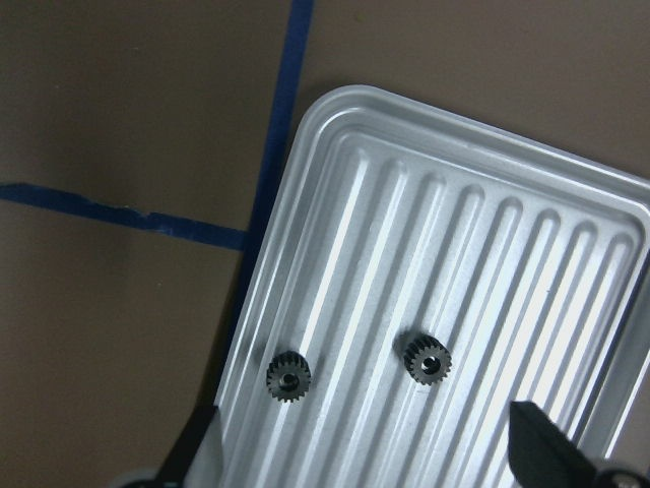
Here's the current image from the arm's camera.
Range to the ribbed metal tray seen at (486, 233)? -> 22.9 centimetres
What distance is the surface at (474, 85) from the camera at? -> 22.0 centimetres
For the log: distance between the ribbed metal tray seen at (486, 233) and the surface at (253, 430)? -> 15.3 centimetres
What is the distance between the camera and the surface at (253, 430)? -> 23.7 centimetres
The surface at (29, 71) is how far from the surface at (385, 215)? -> 17.6 centimetres
